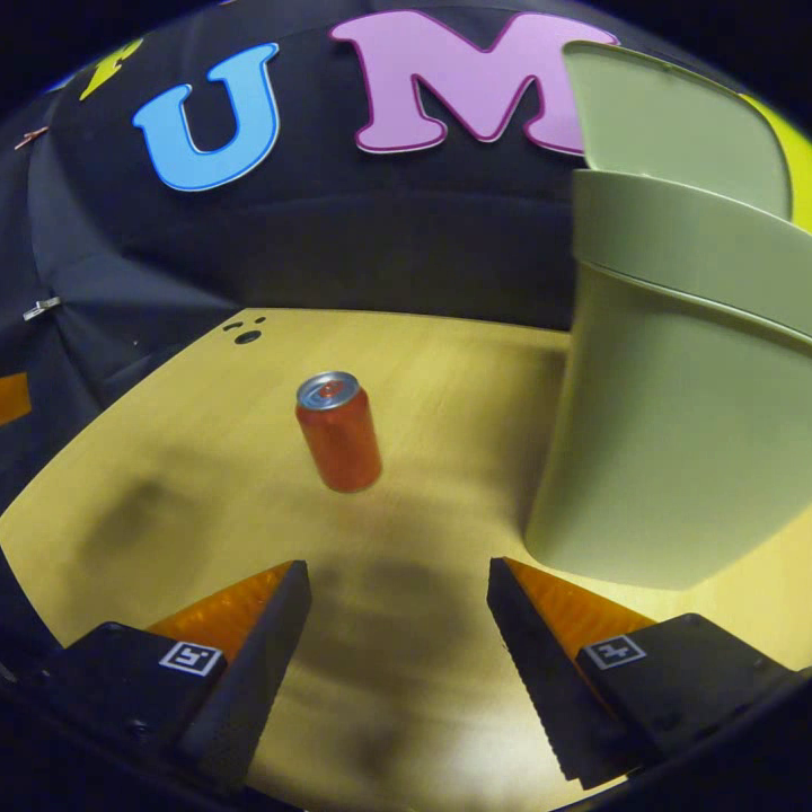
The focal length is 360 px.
Q1. Width across the can, please.
(A) 0.058 m (B) 0.124 m
A1. (A)

Q2. Of the can and the bin, which is a longer way from the camera?
(A) the bin (B) the can
A2. (B)

